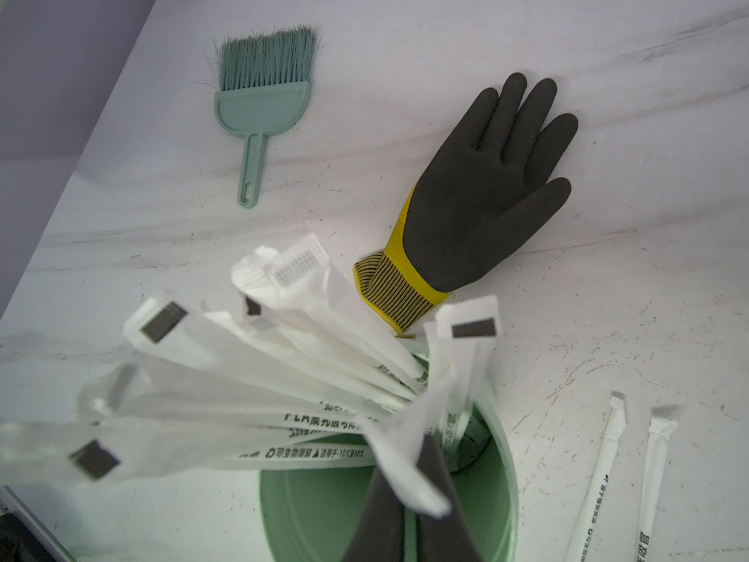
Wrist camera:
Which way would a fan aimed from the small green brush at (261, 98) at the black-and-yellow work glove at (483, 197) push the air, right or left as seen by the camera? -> right
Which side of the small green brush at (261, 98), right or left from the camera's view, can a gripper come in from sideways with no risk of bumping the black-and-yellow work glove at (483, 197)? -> left
